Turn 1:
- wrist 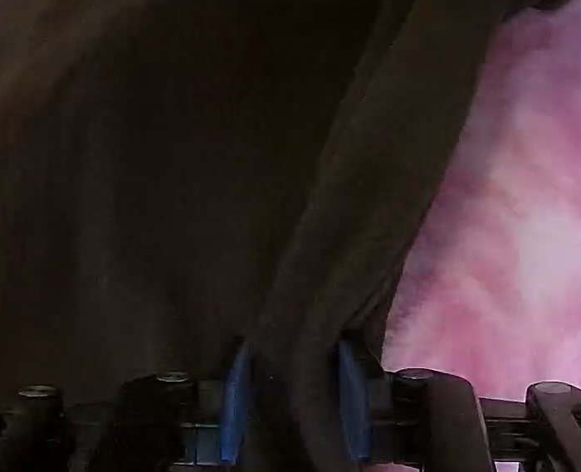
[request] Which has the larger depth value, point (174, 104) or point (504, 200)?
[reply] point (174, 104)
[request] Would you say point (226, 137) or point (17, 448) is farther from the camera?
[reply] point (226, 137)
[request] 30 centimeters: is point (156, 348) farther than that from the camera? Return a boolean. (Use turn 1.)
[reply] false
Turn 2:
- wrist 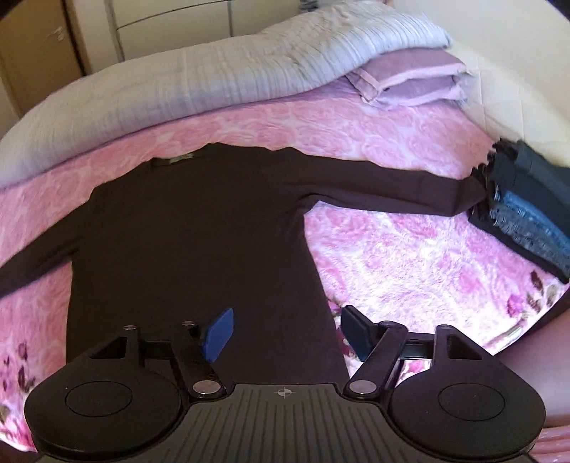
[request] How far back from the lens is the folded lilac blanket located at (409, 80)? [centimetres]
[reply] 65.0
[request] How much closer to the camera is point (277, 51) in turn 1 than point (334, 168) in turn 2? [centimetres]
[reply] 32.4
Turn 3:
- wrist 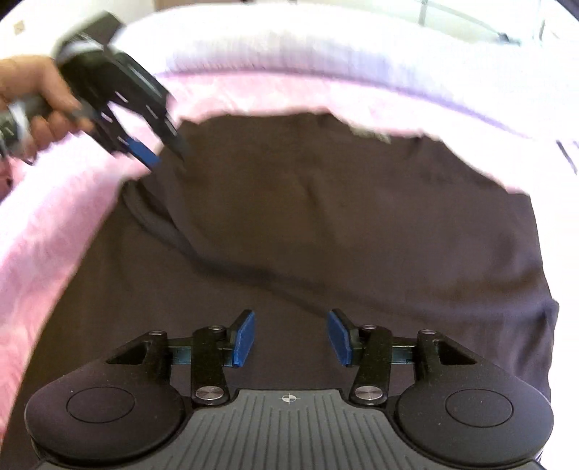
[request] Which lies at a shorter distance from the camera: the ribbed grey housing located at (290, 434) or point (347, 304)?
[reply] ribbed grey housing located at (290, 434)
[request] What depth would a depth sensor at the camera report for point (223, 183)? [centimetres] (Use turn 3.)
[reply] 25.0
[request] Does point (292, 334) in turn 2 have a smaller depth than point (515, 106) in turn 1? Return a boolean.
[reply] false
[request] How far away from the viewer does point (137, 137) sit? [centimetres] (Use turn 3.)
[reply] 34.7
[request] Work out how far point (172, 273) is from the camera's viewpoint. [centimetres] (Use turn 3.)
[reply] 20.0
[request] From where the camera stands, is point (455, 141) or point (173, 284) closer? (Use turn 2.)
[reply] point (173, 284)
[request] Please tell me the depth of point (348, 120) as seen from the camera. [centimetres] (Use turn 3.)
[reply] 35.8
